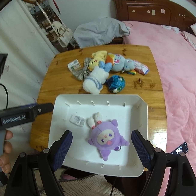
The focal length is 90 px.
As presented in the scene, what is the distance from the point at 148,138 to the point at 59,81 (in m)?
0.463

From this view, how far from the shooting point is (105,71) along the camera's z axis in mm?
364

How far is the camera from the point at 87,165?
261 mm

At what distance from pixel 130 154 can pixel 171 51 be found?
2.914 ft

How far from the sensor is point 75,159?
0.957ft

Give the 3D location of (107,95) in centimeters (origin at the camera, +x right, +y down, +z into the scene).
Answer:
(2.9, -0.9, 28.8)

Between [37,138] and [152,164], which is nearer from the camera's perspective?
[152,164]

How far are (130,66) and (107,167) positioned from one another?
1.320 feet

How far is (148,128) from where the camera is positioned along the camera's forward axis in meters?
0.306

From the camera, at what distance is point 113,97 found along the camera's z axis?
0.295 metres

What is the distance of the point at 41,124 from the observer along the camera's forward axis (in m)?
0.360

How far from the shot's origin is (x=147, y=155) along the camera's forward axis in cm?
6.5

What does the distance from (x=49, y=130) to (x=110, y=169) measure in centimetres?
29.5

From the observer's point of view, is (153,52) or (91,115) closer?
(91,115)

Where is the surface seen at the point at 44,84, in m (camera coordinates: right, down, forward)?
(-0.272, -0.070, 0.418)

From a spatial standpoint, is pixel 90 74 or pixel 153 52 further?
pixel 153 52

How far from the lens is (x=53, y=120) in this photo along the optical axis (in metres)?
0.311
